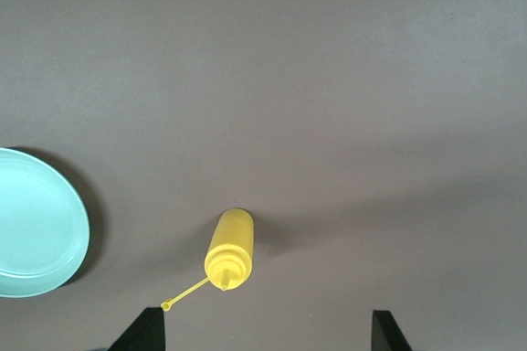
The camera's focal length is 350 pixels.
[request] Which way to the mint green plate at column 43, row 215 from the tool tip, left or right?
[reply] Left, judging by the image.
[request] What distance lies between the yellow squeeze bottle at column 228, row 260 and the tips of the gripper? I need it in metres. Roughly is fine.
[reply] About 0.19 m from the yellow squeeze bottle at column 228, row 260.
[request] How far should I advance the hand so its fingertips are level with the mint green plate? I need it in metres. Roughly is fine.
[reply] About 0.30 m.
